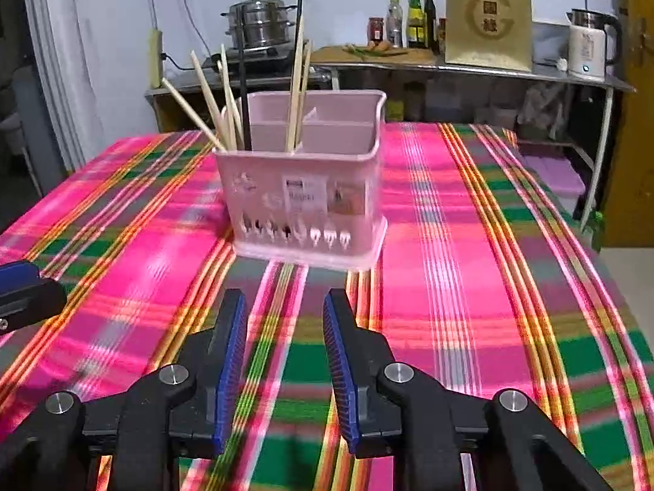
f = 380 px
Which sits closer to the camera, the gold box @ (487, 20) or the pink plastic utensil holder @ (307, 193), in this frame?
The pink plastic utensil holder.

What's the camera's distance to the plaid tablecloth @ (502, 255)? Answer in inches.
13 in.

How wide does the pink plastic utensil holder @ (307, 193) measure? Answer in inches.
6 in.

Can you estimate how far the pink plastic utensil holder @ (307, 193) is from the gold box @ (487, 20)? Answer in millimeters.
1053 mm.

